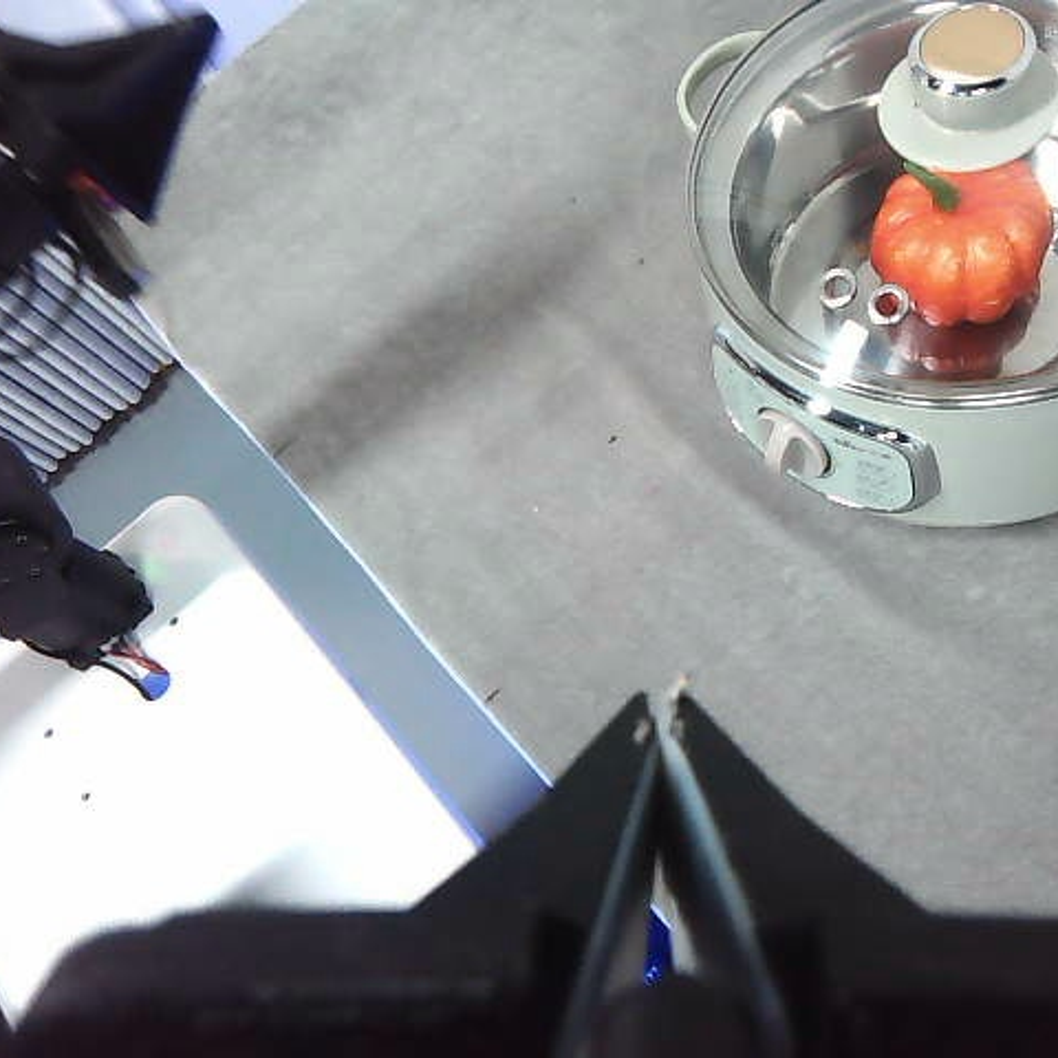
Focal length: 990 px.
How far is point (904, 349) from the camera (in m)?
0.506
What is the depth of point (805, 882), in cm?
8.4
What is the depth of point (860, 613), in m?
0.494
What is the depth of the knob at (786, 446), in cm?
43.7
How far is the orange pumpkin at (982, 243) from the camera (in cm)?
43.4
